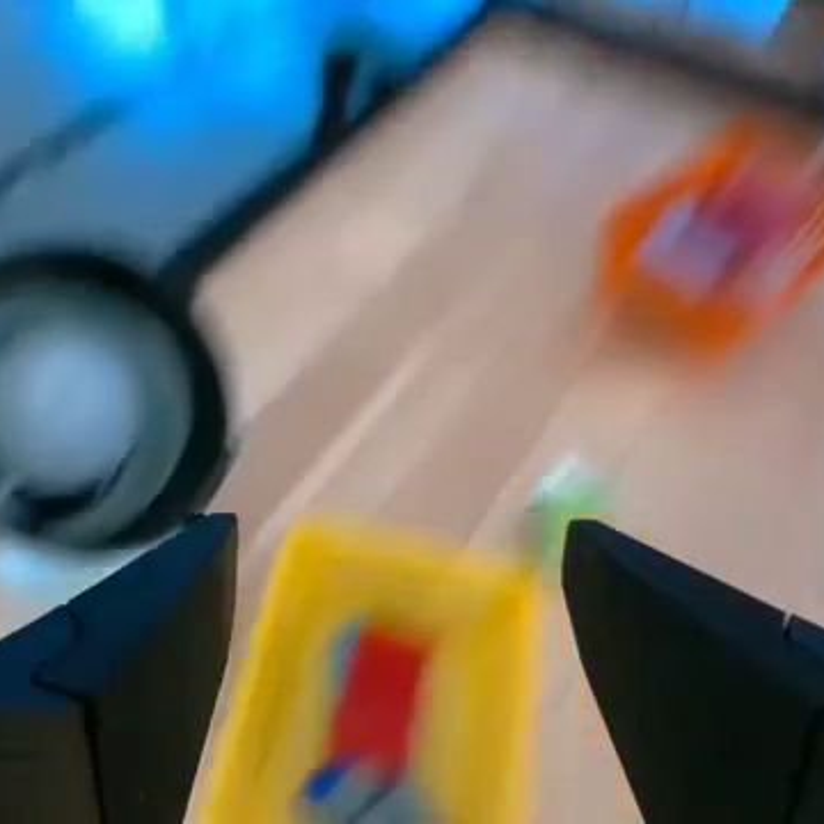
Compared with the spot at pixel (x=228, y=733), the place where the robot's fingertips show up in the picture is higher.
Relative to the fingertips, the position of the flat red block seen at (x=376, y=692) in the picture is lower.
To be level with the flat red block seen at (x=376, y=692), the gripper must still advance 16.6 centimetres.
